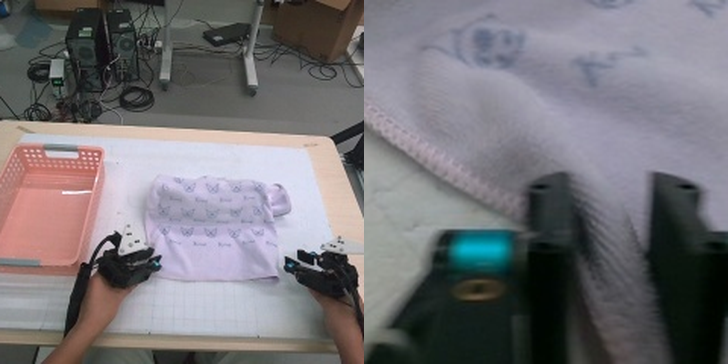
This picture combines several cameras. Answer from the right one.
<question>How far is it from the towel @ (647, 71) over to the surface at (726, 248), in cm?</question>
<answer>Looks like 6.8 cm.</answer>
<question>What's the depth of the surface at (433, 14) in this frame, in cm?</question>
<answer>Approximately 14.7 cm.</answer>
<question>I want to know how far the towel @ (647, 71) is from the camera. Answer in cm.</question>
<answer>It's 12.9 cm away.</answer>
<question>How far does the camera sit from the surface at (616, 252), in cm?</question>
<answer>I'd say 9.3 cm.</answer>
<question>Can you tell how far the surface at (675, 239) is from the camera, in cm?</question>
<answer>8.0 cm or so.</answer>
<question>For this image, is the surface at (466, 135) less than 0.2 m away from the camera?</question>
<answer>Yes</answer>
